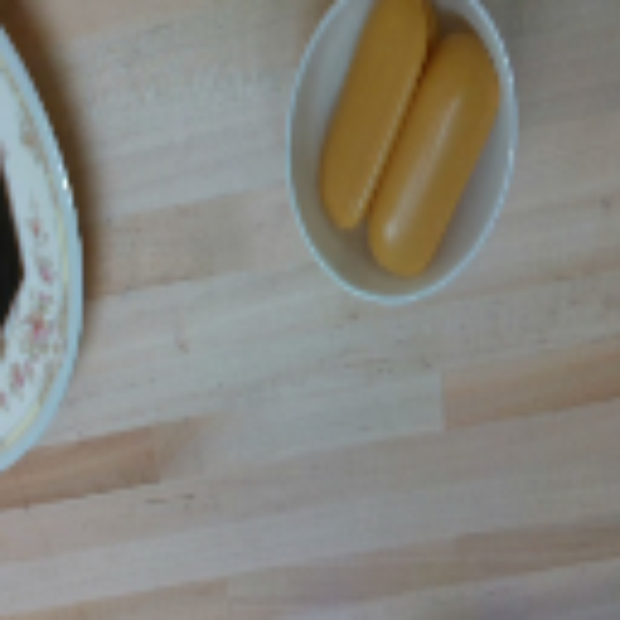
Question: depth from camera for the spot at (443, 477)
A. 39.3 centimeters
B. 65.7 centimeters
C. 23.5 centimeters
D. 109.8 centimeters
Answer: A. 39.3 centimeters

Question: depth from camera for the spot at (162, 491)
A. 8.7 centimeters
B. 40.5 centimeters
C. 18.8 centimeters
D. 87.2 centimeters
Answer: B. 40.5 centimeters

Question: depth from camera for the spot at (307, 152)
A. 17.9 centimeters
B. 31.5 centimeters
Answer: B. 31.5 centimeters

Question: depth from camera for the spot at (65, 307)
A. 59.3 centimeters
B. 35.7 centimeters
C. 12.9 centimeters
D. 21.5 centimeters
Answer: B. 35.7 centimeters

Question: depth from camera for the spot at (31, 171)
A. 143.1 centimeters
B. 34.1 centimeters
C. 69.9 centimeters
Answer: B. 34.1 centimeters

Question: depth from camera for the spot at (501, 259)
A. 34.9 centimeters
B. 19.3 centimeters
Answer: A. 34.9 centimeters

